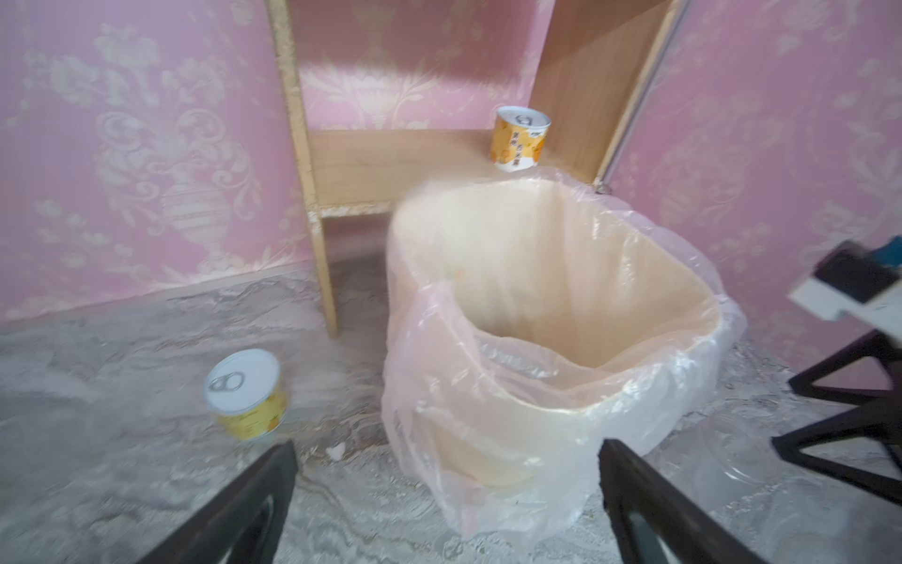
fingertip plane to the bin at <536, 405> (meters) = 0.047
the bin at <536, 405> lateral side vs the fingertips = right
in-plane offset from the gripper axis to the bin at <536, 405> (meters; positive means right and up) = [0.043, -0.032]
